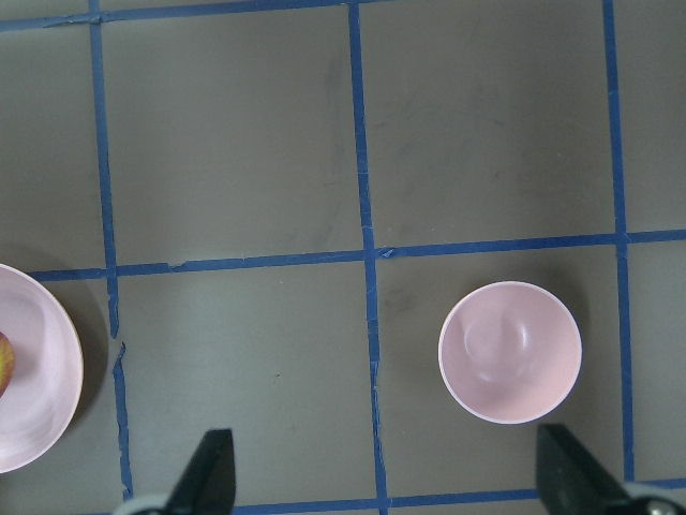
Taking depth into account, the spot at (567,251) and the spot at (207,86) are 0.366 m apart.
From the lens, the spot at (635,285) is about 0.463 m away.
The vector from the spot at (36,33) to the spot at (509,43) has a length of 0.435 m.
